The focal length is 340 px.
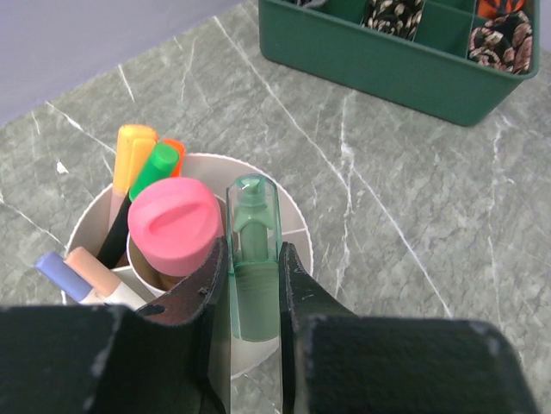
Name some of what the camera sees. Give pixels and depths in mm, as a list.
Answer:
- orange highlighter (132, 155): 202 mm
- pink-capped bottle (175, 226): 146 mm
- round white bowl (297, 230): 223 mm
- green highlighter (253, 216): 132 mm
- green-capped marker (155, 163): 185 mm

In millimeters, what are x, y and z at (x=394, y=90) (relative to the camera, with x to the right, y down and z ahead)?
(140, -138, 391)

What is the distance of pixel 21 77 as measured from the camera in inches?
13.42

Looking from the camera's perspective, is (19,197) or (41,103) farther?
(41,103)

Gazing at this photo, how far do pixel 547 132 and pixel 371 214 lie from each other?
26.8cm

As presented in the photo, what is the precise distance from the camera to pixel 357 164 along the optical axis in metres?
0.36

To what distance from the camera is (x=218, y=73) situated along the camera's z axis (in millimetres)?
410

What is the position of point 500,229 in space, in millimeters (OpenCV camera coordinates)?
(230, 21, 339)

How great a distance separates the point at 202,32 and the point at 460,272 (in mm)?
419

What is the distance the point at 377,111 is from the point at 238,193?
32.2 cm

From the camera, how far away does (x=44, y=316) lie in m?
0.03

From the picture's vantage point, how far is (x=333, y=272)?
0.30 meters

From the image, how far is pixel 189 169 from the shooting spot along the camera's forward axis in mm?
242

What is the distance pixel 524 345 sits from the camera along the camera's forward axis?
28.8 cm

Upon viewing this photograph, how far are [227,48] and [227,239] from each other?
1.217 ft

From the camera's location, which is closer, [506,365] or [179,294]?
[506,365]

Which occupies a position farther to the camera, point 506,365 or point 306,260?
point 306,260

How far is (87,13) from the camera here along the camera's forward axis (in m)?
0.35
